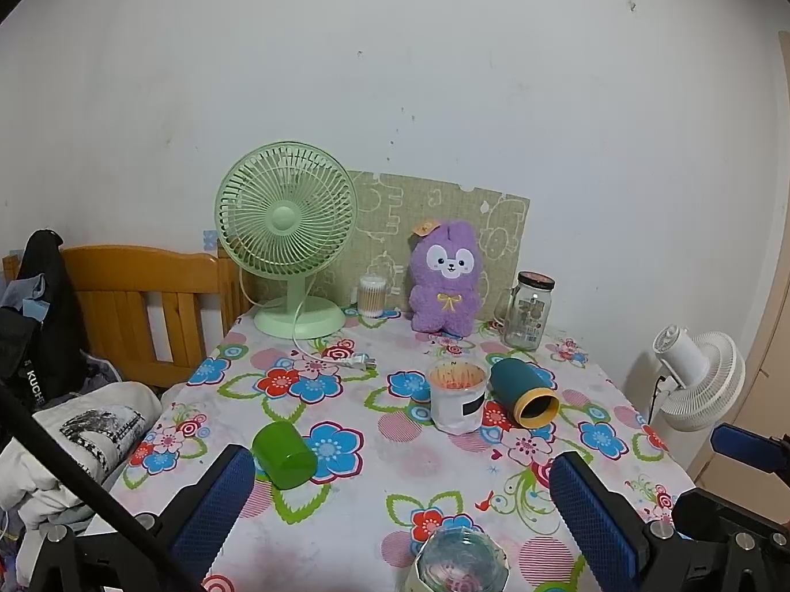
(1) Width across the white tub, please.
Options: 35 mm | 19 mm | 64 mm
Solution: 64 mm
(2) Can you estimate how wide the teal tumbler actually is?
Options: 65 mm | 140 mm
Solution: 65 mm
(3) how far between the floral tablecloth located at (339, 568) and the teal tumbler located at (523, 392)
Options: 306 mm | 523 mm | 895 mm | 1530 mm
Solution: 306 mm
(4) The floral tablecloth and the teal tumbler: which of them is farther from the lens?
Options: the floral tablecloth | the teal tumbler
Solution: the teal tumbler
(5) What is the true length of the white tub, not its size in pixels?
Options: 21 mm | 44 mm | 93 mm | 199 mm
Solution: 93 mm
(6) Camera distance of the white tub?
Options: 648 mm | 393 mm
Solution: 393 mm
